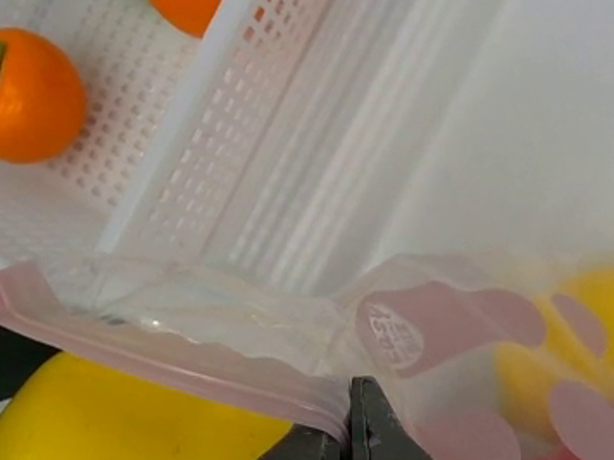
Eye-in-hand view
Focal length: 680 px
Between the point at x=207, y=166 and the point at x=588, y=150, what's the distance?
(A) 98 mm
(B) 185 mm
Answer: (B) 185 mm
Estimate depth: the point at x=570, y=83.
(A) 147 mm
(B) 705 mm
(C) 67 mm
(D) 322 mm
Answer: (D) 322 mm
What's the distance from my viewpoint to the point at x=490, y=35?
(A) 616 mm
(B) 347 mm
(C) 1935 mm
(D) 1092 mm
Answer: (B) 347 mm
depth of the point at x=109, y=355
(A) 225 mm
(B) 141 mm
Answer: (B) 141 mm
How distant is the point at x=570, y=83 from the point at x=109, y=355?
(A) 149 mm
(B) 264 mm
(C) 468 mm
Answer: (B) 264 mm
